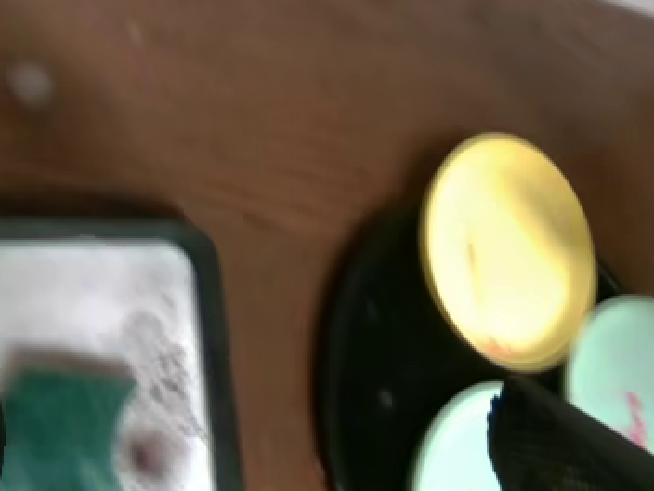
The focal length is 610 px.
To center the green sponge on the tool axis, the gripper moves 9.1cm to the left and 18.6cm down.
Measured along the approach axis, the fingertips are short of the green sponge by 12.9cm.
